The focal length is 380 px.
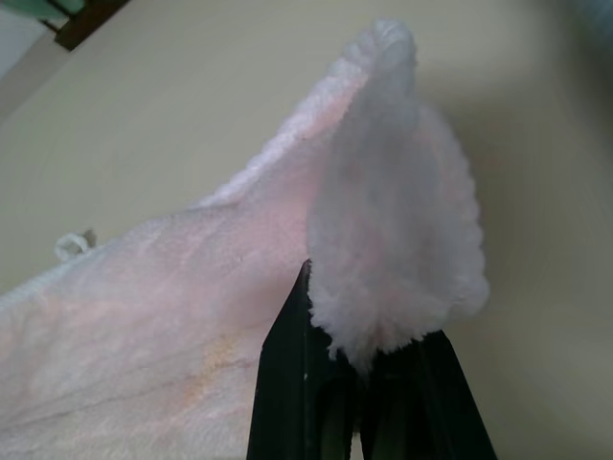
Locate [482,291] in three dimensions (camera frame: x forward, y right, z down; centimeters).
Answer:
(8.1, 3.9, 1.3)

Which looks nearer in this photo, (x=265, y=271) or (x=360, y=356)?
(x=360, y=356)

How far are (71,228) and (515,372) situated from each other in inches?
11.00

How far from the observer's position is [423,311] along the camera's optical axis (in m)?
0.063

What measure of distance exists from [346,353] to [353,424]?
0.013 meters

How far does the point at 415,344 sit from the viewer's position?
62mm

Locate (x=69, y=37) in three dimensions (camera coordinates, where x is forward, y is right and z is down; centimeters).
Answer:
(45.1, -28.1, -23.2)

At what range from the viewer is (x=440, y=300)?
0.211ft

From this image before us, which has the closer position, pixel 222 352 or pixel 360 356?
pixel 360 356

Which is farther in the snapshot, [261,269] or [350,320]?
[261,269]

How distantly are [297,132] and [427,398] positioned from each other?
88mm

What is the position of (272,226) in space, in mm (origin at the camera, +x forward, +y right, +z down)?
(109, -8, -1)

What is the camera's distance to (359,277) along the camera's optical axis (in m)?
0.061

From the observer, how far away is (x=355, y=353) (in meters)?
0.061

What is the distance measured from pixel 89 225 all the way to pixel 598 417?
26.8cm

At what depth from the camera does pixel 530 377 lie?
0.089 metres

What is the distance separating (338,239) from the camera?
0.064 meters

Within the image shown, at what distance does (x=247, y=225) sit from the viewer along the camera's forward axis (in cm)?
11.5

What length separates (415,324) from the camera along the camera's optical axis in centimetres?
6.2

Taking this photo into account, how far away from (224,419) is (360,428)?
0.141ft

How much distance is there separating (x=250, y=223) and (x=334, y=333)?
0.197 feet
